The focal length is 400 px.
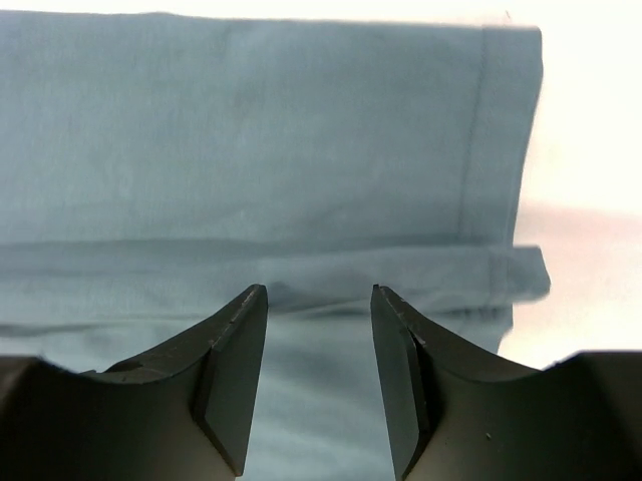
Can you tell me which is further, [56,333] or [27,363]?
[56,333]

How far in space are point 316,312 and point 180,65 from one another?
0.124 metres

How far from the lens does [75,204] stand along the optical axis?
0.563 feet

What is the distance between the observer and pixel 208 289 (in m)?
0.183

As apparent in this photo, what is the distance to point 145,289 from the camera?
0.181m

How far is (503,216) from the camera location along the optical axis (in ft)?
0.607

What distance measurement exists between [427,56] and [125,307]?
0.176m

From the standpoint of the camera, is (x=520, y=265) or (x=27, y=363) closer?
(x=27, y=363)

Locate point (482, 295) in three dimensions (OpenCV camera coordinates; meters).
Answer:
(0.078, 0.027, 0.186)

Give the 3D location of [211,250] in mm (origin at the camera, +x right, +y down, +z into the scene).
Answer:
(-48, 5, 179)

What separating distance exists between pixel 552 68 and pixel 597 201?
0.067 meters

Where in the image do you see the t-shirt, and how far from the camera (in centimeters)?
[251, 130], 17.0 centimeters

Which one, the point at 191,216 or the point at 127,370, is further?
the point at 191,216

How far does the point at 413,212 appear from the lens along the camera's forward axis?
182 mm

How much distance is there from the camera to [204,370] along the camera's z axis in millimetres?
75

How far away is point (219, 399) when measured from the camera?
0.084 m

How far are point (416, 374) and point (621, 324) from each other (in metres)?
0.186

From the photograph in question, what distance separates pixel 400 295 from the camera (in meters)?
0.187
